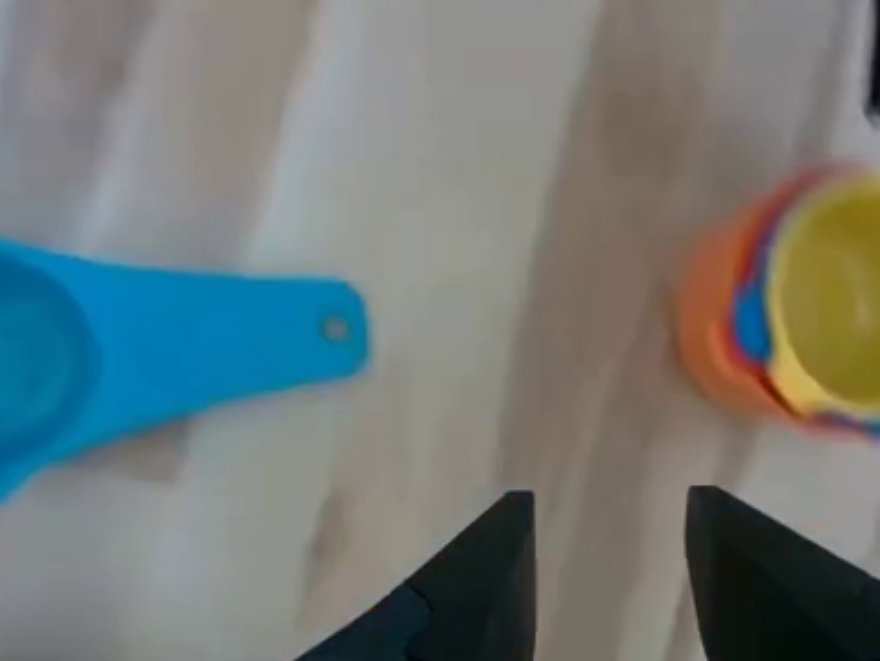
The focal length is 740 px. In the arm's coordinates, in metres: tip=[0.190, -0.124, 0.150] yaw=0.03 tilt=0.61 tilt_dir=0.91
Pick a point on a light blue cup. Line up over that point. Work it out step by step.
Light blue cup: pixel (14, 386)
Where the gripper would land: (391, 496)
Offset right in the image ≈ -0.107 m
Offset up in the image ≈ 0.031 m
Image right, in the arm's axes = (cos(yaw), sin(yaw)) = (cos(0.03), sin(0.03)) = (1.000, 0.030)
Image up, in the arm's axes = (-sin(yaw), cos(yaw)) = (-0.030, 1.000)
Move = offset right · image right + offset up · image up = -0.107 · (1.000, 0.030) + 0.031 · (-0.030, 1.000) = (-0.108, 0.028) m
Goal = tip + move = (0.190, -0.124) + (-0.108, 0.028) = (0.082, -0.096) m
Length of the move = √((-0.108)² + 0.028²) = 0.112 m
Lined up before moving (within 0.02 m)? 0.112 ≥ 0.02, so no
